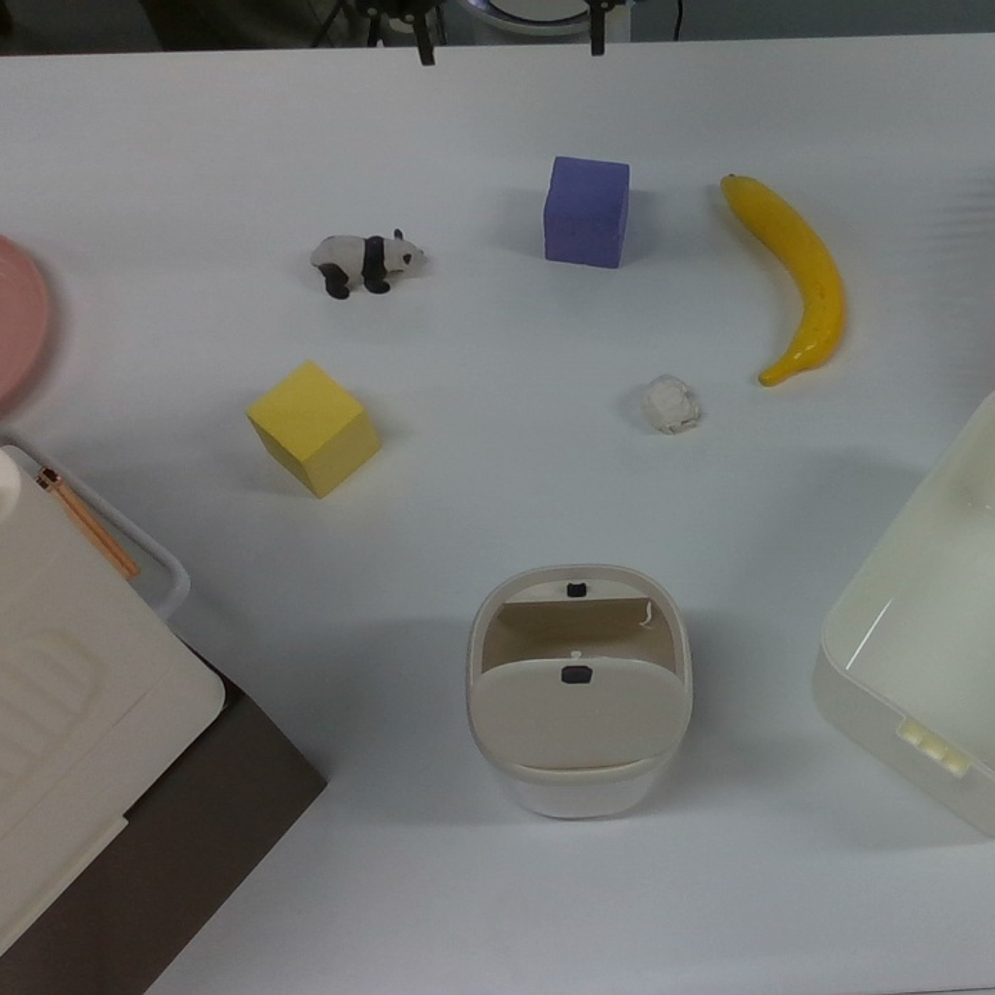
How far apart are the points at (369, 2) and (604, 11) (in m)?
0.120
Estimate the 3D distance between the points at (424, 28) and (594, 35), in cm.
9.0
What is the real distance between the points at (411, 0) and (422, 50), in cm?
4.1
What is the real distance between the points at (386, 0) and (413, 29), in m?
0.022
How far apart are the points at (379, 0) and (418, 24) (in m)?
0.026
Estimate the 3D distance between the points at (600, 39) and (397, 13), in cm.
10.9
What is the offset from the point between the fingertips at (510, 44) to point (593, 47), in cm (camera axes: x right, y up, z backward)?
4.6, -0.4, 0.8
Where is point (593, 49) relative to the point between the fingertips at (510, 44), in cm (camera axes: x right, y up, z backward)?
4.6, -0.5, 0.8
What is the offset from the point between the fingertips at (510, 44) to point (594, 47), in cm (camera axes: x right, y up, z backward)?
4.7, -0.4, 0.8
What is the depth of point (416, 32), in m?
0.646
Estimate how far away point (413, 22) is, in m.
0.640
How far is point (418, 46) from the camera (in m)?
0.657
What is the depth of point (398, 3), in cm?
62.8
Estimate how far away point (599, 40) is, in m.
0.666
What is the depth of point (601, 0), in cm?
63.4
